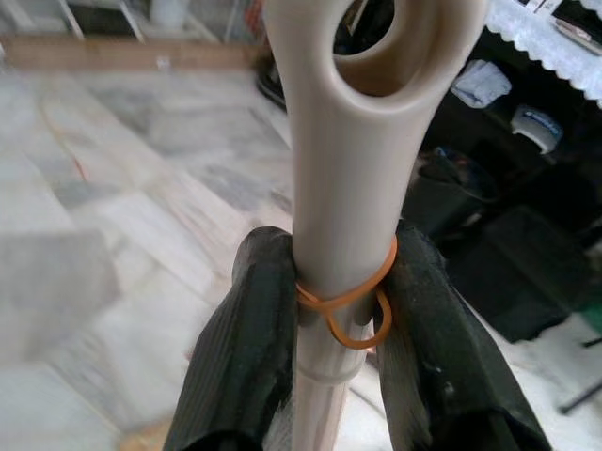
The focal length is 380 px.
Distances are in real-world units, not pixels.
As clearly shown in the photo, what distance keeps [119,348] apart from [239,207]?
20.76 inches

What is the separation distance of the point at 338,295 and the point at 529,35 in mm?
1633

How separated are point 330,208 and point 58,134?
48.75 inches

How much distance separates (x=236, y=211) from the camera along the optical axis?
115.3cm

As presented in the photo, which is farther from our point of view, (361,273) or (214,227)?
(214,227)

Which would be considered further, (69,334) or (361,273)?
(69,334)

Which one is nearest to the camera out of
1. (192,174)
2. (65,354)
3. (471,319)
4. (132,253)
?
(471,319)

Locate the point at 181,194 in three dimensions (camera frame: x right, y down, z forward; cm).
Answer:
(-35.9, -8.6, 110.9)

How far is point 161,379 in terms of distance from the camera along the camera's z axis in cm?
77.2

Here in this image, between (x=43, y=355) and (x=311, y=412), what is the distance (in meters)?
0.816

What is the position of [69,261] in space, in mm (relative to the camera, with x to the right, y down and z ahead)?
(-524, 84, 848)

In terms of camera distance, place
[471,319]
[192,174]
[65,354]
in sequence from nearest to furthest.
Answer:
[471,319] → [65,354] → [192,174]

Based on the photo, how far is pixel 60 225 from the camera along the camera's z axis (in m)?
0.890

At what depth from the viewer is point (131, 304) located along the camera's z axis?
84.1 centimetres

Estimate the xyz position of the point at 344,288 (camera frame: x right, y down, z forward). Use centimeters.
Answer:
(0.7, 1.2, 7.3)

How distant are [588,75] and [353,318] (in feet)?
5.285

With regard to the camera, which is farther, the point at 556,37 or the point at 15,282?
the point at 556,37

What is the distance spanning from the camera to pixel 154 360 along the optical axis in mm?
790

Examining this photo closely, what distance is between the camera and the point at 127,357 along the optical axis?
0.775m

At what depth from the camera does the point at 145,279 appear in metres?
0.888

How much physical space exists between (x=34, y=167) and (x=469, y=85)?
141.4cm

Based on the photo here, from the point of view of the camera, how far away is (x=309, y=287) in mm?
73

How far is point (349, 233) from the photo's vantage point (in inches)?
2.75
